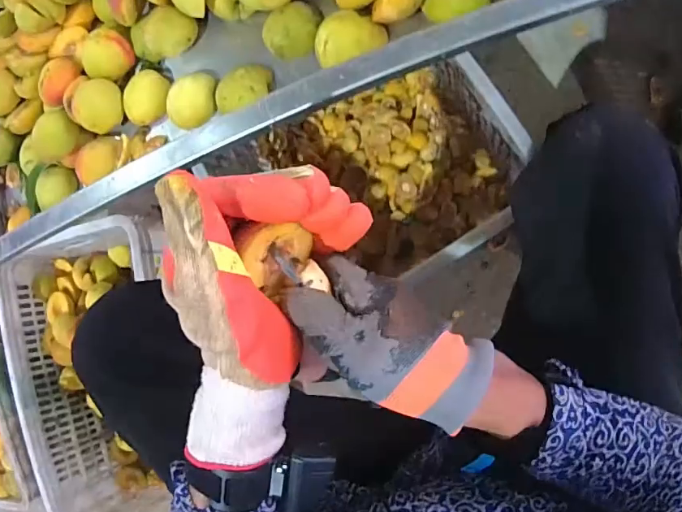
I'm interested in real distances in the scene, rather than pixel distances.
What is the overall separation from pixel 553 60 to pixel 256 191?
691 mm

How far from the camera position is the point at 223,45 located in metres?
0.481

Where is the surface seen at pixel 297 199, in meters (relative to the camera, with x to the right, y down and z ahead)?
(-0.024, -0.031, 0.278)

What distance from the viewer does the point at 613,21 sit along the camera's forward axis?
0.719 m

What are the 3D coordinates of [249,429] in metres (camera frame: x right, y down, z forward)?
(-0.056, 0.107, 0.292)

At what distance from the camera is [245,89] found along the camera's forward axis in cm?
43.0

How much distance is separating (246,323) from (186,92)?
286mm

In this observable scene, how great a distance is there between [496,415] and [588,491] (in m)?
0.109

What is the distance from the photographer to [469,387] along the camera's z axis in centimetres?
28.4

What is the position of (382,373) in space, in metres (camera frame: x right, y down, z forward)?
(0.024, 0.067, 0.281)

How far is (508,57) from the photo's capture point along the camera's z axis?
0.773 metres

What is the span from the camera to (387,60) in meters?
0.378

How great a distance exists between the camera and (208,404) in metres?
0.289

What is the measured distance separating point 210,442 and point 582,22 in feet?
2.795

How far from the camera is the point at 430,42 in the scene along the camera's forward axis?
0.370m

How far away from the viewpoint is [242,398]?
0.283 meters
